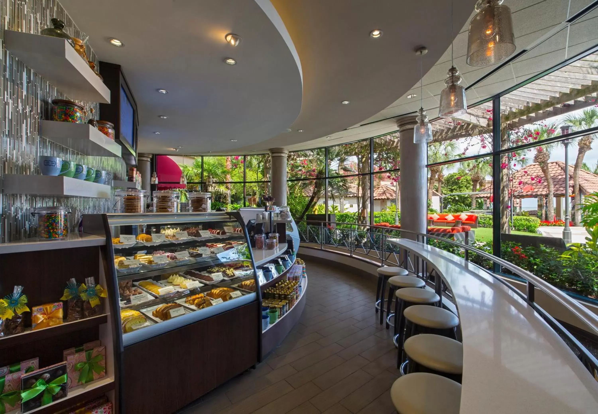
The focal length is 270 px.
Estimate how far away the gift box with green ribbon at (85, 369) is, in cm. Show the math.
Opposite edges: (67, 372), (105, 361)
Real span ~ 23.9 cm
Span in pixels = sqrt((105 - 67)**2 + (372 - 361)**2) = 40 px
Depth = focal length * real span / span in pixels = 270 * 23.9 / 40 = 161.3 cm
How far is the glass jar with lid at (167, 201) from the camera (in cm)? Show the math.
Opposite edges: (152, 200), (178, 200)
Real span ~ 22.2 cm
Span in pixels = 178 - 152 = 26 px
Depth = focal length * real span / span in pixels = 270 * 22.2 / 26 = 230.5 cm
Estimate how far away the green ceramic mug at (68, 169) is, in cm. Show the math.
Opposite edges: (69, 160), (66, 176)
Real span ~ 10.1 cm
Span in pixels = sqrt((69 - 66)**2 + (176 - 160)**2) = 16 px
Depth = focal length * real span / span in pixels = 270 * 10.1 / 16 = 170.4 cm
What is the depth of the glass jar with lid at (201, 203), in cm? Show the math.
Opposite edges: (189, 202), (211, 202)
Real span ~ 20.5 cm
Span in pixels = 211 - 189 = 22 px
Depth = focal length * real span / span in pixels = 270 * 20.5 / 22 = 251.6 cm
